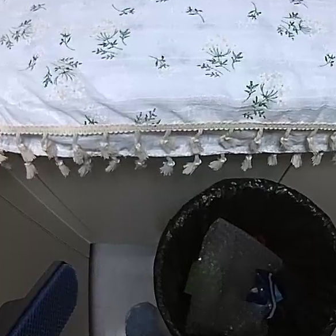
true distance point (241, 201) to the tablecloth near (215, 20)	279mm.
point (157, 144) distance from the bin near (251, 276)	357mm.
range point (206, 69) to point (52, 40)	172mm.
